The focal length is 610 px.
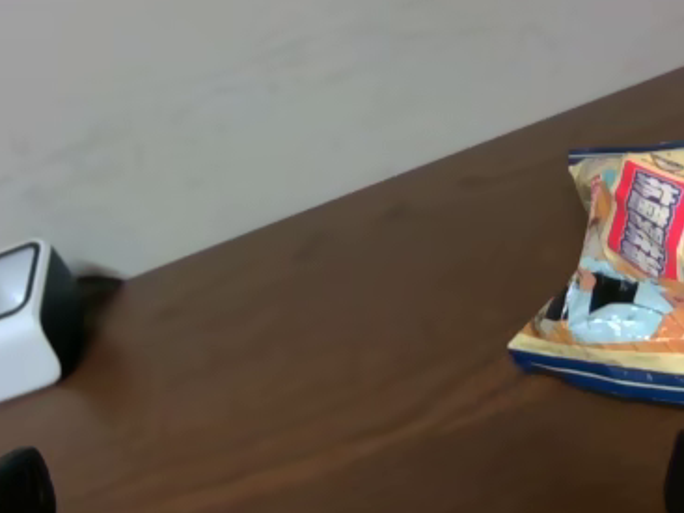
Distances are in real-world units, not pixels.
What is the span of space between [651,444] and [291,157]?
1.346ft

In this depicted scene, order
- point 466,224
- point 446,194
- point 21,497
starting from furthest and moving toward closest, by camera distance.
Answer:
point 446,194
point 466,224
point 21,497

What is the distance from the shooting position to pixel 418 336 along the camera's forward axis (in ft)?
1.242

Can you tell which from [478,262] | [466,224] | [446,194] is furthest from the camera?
[446,194]

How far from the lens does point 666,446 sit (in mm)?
262

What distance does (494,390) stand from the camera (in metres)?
0.321

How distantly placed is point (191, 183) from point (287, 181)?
3.65 inches

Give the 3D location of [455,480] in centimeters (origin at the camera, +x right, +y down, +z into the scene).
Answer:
(5.4, 10.6, 28.2)

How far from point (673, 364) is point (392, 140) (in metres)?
0.380

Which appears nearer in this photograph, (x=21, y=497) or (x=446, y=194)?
(x=21, y=497)

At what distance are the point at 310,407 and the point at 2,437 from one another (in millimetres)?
246

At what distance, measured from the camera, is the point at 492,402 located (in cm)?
31.5

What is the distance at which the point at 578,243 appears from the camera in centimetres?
40.6

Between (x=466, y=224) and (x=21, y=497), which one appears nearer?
(x=21, y=497)

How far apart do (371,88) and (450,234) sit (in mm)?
176

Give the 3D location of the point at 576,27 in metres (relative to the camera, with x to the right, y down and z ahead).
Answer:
(0.218, -0.212, 0.562)

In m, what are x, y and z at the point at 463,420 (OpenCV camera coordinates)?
(0.063, 0.085, 0.311)

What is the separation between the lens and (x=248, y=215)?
0.606 meters

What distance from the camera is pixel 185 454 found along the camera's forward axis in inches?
14.11

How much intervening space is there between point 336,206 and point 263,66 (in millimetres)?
142

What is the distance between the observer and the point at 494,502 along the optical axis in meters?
0.266

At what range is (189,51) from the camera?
53.0 centimetres

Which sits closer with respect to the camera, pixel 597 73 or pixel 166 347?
pixel 166 347
